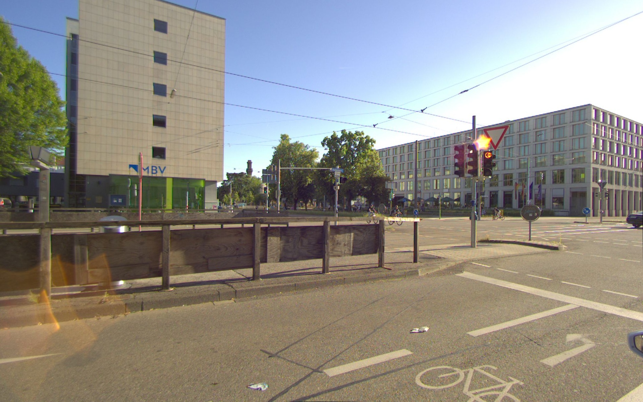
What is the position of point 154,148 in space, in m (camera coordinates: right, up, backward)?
(-20.33, 6.35, -39.55)

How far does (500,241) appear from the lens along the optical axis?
12324 mm

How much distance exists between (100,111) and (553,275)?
3908cm

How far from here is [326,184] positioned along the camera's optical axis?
2797 inches

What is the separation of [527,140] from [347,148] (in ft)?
152

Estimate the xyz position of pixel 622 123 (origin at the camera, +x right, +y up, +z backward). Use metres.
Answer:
(71.97, 18.42, -79.53)

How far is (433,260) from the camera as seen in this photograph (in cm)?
807

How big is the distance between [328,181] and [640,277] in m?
63.4

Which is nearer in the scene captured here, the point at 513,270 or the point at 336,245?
the point at 336,245

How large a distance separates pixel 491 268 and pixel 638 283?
2.61m

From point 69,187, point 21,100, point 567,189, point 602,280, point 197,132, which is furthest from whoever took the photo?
point 567,189

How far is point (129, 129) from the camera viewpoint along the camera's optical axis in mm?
34361

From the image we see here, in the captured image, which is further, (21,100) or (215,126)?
(215,126)

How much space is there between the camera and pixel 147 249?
16.3ft

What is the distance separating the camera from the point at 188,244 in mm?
5251

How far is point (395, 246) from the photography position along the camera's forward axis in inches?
439

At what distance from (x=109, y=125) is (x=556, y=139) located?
281 feet

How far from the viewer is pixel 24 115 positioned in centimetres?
2316

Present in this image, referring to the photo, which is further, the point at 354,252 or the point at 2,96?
the point at 2,96

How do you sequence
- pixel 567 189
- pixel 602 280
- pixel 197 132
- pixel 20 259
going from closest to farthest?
pixel 20 259 < pixel 602 280 < pixel 197 132 < pixel 567 189

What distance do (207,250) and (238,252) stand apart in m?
0.52

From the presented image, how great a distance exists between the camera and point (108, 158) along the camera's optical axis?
110ft

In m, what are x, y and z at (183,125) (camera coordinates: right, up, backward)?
(-15.77, 8.37, -36.94)
